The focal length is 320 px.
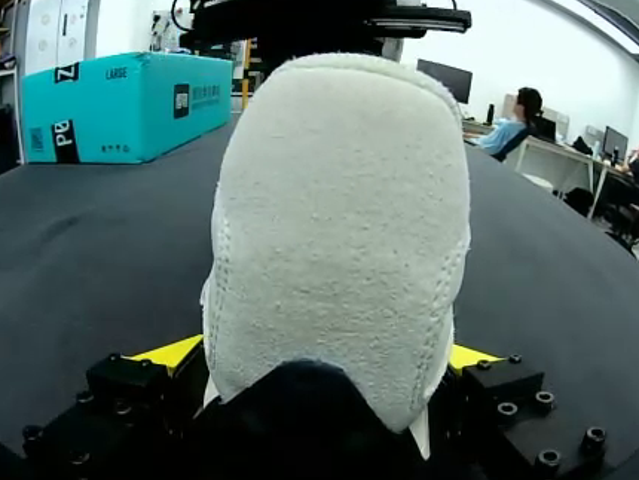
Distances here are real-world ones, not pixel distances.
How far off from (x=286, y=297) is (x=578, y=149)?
4089 millimetres

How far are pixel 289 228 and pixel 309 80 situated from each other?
3.4 cm

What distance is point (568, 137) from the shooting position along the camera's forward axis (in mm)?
2841

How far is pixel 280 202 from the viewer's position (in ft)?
0.22

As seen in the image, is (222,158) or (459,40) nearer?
(222,158)

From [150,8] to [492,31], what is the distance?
3.83 meters

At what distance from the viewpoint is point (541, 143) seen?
251.5 cm

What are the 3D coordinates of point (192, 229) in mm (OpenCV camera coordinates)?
(-99, -7, 232)

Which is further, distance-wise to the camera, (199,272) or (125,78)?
(125,78)

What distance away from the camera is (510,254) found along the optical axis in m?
0.24

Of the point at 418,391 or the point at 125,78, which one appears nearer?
the point at 418,391

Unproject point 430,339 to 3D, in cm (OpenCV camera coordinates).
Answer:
(2.5, 2.3, 6.6)

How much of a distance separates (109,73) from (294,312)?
429 mm

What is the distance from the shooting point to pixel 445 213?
0.06 meters

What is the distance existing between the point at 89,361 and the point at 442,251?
0.15 meters

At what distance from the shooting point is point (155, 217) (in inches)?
9.56

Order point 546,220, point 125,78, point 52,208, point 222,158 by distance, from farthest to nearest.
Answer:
point 222,158 → point 546,220 → point 125,78 → point 52,208

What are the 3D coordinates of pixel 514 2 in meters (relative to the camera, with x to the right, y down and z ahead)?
(2.213, -2.613, 2.224)

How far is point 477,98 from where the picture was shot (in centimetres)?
279.5

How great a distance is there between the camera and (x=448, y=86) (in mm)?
2696

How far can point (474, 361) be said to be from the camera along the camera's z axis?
8.4 cm

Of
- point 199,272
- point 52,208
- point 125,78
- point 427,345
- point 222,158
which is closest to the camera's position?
point 427,345
